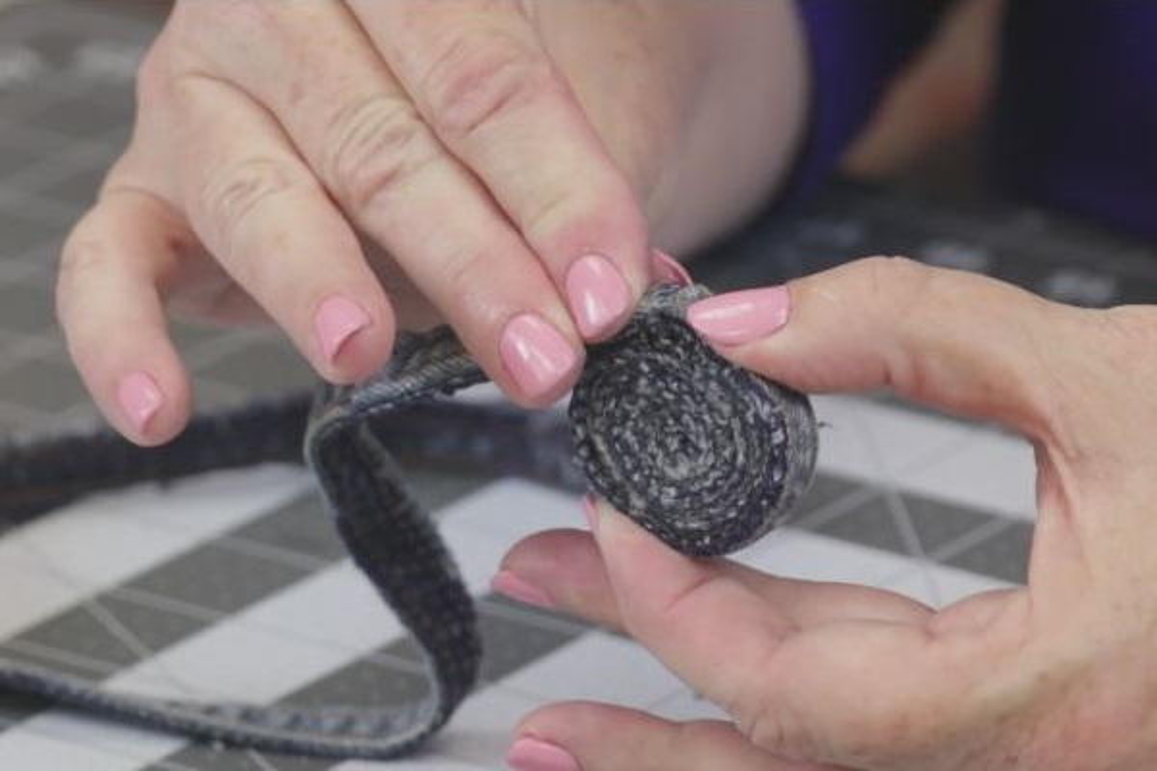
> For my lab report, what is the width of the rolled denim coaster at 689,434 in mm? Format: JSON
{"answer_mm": 35}
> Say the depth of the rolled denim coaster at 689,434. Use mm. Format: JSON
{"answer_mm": 491}
